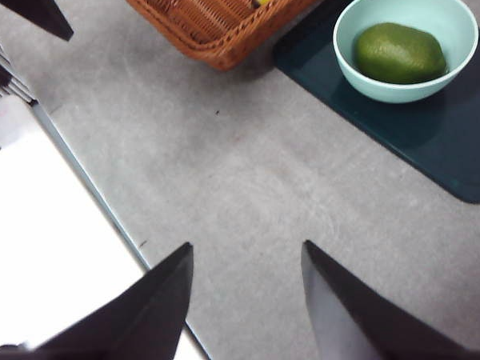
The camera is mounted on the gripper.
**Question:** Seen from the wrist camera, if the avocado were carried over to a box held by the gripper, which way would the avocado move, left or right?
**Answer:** Left.

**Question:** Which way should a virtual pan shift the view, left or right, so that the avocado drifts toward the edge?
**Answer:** Left.

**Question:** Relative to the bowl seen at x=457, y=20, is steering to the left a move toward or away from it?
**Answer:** Away from.

